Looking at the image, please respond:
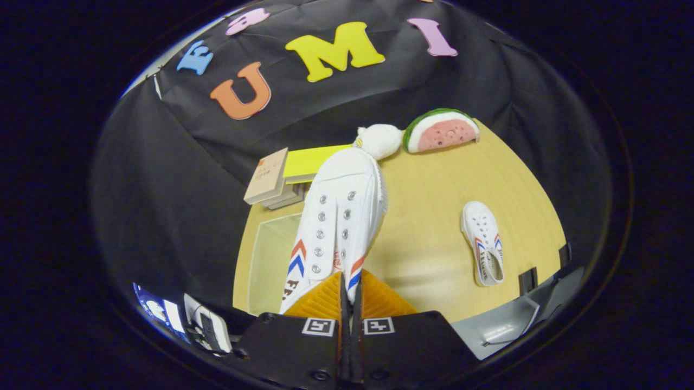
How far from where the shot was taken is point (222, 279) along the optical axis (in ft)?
2.240

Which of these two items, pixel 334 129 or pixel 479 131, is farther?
pixel 334 129

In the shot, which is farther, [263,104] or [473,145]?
[263,104]

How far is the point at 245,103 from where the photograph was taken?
23.80 inches

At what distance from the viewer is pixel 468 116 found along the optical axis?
454mm

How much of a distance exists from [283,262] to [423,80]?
0.982m

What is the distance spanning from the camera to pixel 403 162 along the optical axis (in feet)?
1.992

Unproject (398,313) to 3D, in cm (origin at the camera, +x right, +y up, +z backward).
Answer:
(2.7, -7.5, -7.7)

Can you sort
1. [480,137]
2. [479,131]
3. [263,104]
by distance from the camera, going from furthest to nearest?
1. [263,104]
2. [480,137]
3. [479,131]

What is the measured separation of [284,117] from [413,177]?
0.665 m

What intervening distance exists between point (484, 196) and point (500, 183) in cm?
9.0

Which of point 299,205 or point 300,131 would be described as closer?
point 299,205

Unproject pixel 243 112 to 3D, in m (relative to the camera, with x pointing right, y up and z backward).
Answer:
(-0.545, 0.500, -0.643)

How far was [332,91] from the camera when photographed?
2.043 feet

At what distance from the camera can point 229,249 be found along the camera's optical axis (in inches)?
31.51

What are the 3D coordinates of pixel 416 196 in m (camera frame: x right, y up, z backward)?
(0.191, 0.010, -0.494)

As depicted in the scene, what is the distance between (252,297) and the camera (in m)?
0.277

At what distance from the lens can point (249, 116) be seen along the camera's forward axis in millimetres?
669

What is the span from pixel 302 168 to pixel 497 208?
638 millimetres

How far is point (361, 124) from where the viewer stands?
30.23 inches

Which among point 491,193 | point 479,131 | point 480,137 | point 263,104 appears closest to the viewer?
point 491,193

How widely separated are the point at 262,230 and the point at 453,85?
3.396 feet

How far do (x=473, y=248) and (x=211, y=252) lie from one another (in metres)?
1.148
